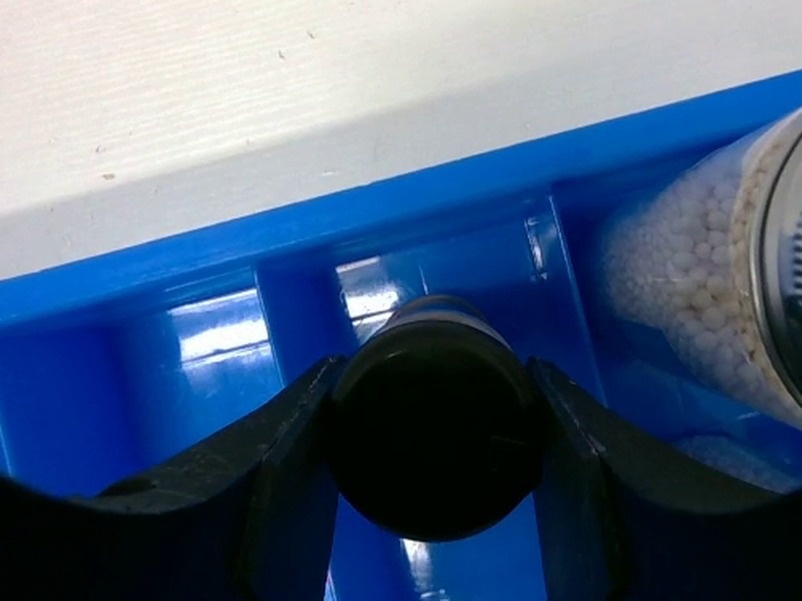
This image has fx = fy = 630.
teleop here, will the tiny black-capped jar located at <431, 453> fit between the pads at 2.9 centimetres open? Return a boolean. False
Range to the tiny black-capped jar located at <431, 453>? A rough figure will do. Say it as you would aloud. Twelve centimetres
